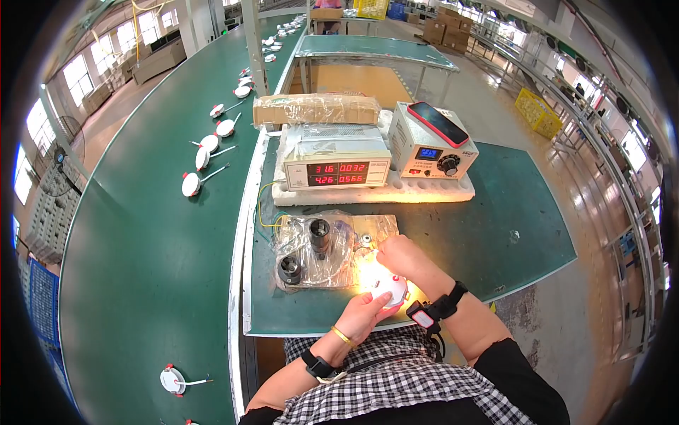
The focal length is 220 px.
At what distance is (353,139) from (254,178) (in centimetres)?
30.7

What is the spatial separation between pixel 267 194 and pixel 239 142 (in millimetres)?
303

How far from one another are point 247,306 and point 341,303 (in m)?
0.201

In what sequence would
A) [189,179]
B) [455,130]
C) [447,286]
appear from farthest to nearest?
[189,179]
[455,130]
[447,286]

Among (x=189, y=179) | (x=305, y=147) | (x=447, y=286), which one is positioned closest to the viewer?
(x=447, y=286)

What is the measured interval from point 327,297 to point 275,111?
42.8 cm

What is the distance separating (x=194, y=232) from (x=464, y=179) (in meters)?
0.791

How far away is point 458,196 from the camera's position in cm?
54.7

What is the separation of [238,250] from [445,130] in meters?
0.579

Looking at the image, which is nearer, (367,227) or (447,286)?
(447,286)

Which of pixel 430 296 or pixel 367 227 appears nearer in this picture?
pixel 430 296

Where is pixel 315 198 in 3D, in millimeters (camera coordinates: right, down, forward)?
(-74, -34, 509)

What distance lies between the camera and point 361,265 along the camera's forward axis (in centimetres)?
44.6

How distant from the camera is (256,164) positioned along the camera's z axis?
1.943 feet

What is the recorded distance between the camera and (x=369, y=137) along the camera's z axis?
452mm

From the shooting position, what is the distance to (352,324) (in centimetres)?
33.8

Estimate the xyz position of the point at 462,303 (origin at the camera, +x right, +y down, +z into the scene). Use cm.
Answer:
(18.2, 14.1, 28.6)

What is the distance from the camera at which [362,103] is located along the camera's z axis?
46.6 cm

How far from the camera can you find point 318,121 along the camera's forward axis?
463 mm

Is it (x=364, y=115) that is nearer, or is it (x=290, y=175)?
(x=290, y=175)

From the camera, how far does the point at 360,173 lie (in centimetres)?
44.3

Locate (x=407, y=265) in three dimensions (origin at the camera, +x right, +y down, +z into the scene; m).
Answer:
(0.098, 0.084, 0.337)

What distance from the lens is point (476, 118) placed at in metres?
2.168
